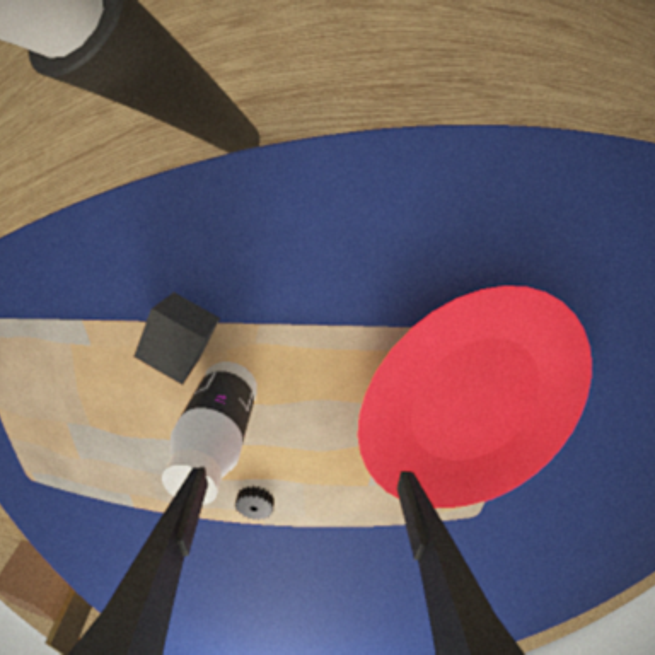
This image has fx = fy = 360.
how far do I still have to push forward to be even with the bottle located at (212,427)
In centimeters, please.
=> approx. 7.2 centimetres
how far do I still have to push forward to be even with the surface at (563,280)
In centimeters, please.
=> approx. 14.6 centimetres
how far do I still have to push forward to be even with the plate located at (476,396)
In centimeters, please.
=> approx. 14.0 centimetres
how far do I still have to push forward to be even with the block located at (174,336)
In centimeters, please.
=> approx. 11.1 centimetres
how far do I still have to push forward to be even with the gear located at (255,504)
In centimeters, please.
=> approx. 13.1 centimetres
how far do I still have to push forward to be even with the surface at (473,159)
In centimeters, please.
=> approx. 14.9 centimetres
